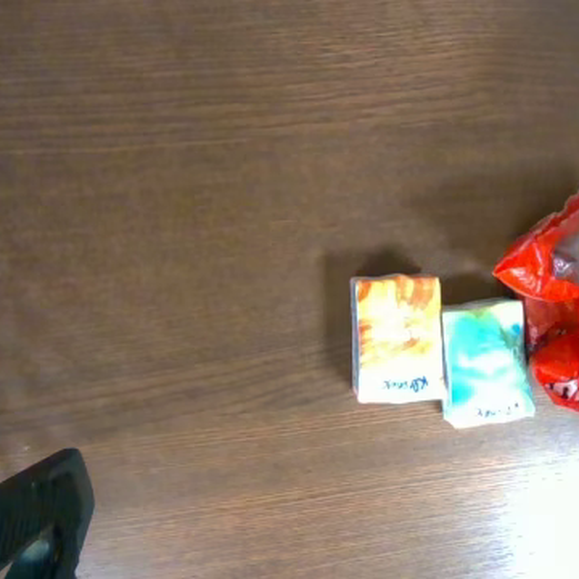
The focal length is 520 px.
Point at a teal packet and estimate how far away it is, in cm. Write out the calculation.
Position in the image: (483, 324)
Opposite edges: (477, 303), (490, 422)
Size in pixels = √((490 − 477)² + (422 − 303)²) = 120 px
True size ≈ 7.3 cm
Depth = focal length × true size ÷ size in pixels = 520 × 7.3 ÷ 120 = 31.6 cm
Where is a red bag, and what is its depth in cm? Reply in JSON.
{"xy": [562, 267], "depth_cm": 31.8}
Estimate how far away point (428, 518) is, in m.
0.348
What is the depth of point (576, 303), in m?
0.320
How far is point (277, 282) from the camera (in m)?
0.333
